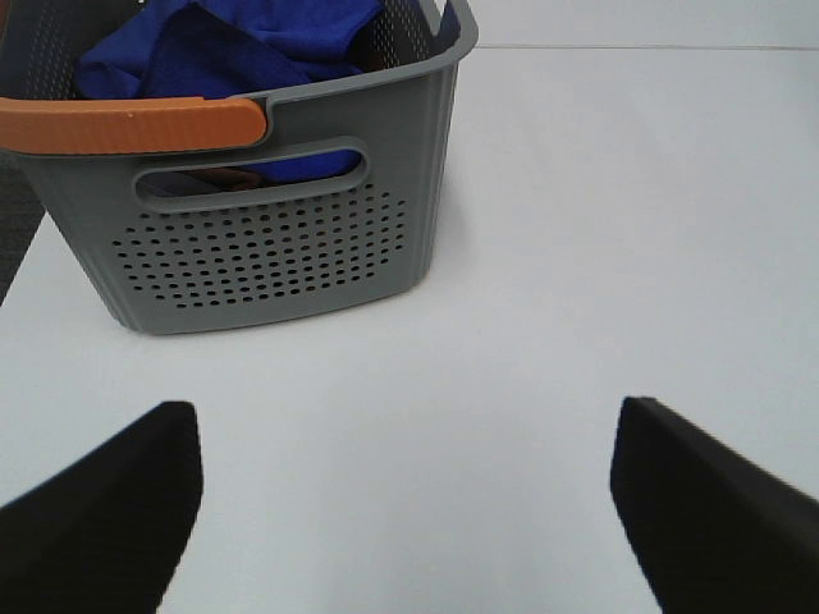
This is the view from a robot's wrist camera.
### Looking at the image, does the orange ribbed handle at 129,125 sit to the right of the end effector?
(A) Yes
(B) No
(B) No

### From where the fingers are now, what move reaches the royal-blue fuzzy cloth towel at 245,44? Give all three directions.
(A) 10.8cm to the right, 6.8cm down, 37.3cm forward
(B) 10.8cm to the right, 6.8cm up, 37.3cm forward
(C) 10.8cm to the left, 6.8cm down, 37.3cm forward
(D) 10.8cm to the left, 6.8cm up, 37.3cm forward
(D) 10.8cm to the left, 6.8cm up, 37.3cm forward

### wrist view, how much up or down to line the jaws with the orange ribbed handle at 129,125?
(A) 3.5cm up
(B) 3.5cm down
(A) 3.5cm up

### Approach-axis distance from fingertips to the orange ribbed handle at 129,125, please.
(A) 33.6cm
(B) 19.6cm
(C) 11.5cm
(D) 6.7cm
(B) 19.6cm

